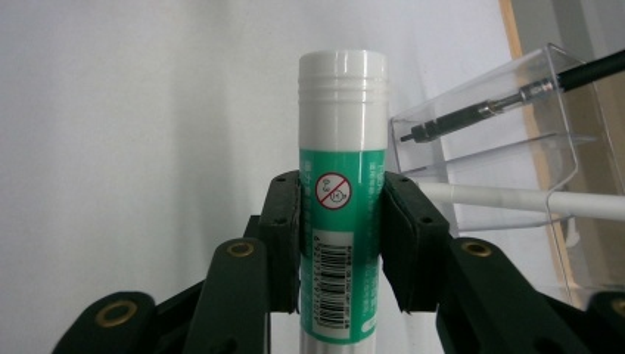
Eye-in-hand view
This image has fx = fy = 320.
<question>Check whether the green glue stick at <342, 221> lies at a greater depth than point <260, 115>. Return JSON.</question>
<answer>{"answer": false}</answer>
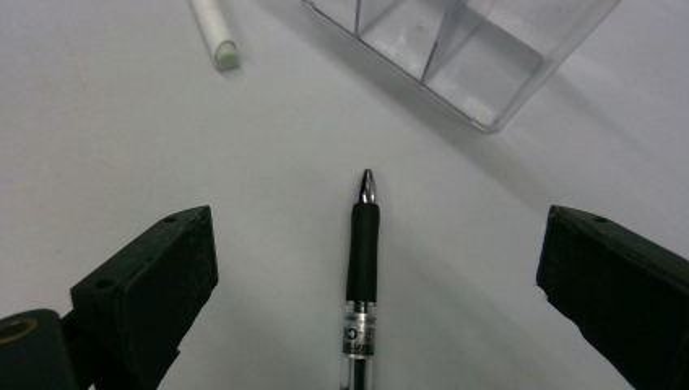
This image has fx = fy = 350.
<question>Check whether the white stick at <213, 28> lies at a greater depth than the pen at <363, 268>. Return JSON.</question>
<answer>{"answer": true}</answer>
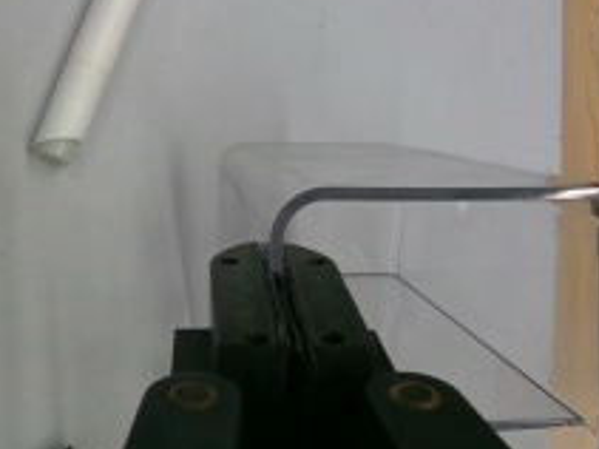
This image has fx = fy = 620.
<question>Check whether point <89, 21> lies at a greater depth than point <339, 140>. Return JSON.</question>
<answer>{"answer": false}</answer>
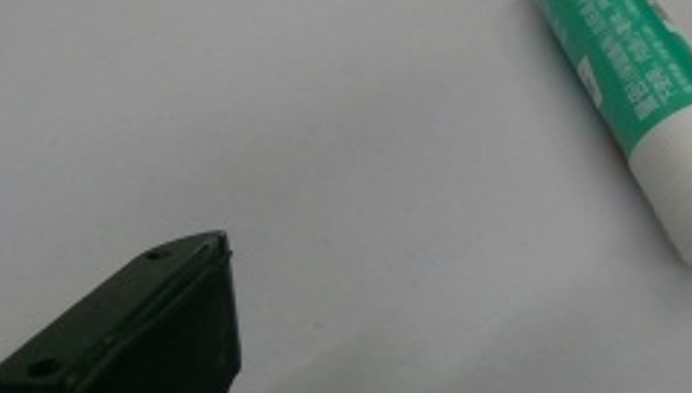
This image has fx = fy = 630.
<question>Check whether the green-labelled glue stick at <658, 80> lies at a greater depth than point <210, 251>. Return JSON.</question>
<answer>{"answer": true}</answer>
